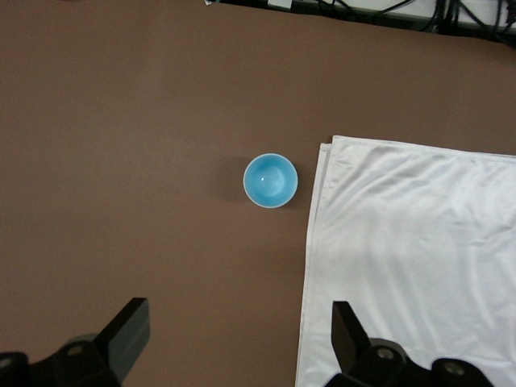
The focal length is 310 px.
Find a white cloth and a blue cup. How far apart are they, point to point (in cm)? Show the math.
White cloth: pixel (411, 238), depth ≈ 52.6 cm
Blue cup: pixel (269, 175), depth ≈ 51.8 cm
Difference in the image plane ≈ 26.2 cm
Depth difference = 52.6 - 51.8 = 0.8 cm
Total distance = sqrt(difference in the image plane^2 + depth difference^2) = sqrt(26.2^2 + 0.8^2) = 26.2 cm
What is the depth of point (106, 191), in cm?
52.7
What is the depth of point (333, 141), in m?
0.518
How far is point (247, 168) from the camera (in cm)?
49.0
